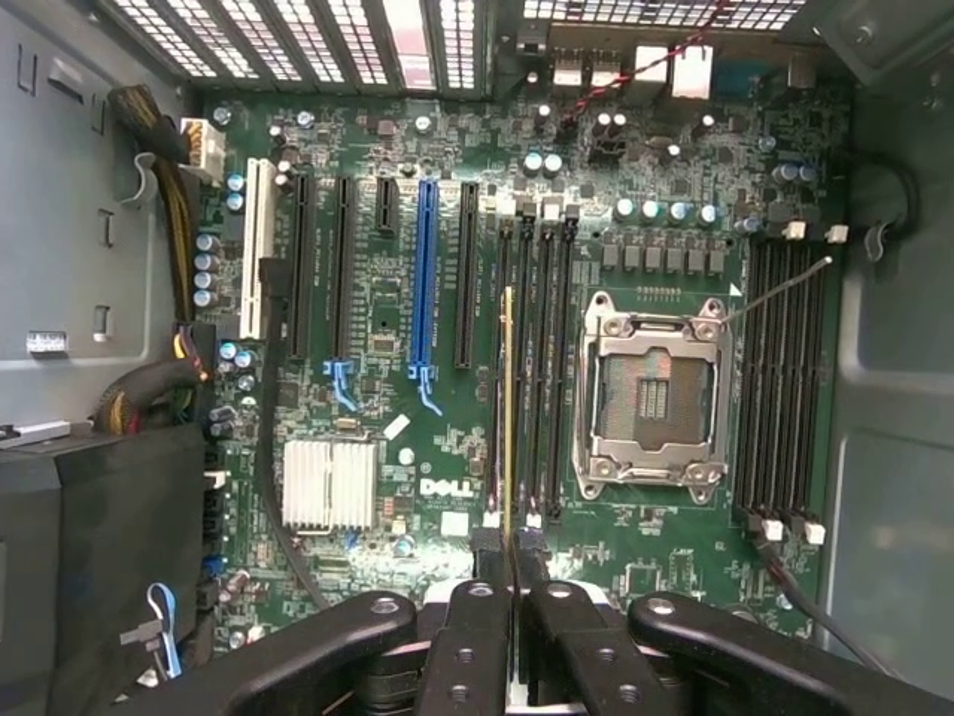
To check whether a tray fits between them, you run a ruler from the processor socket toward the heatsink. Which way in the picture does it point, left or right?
left
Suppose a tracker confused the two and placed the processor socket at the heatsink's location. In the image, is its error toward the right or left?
left
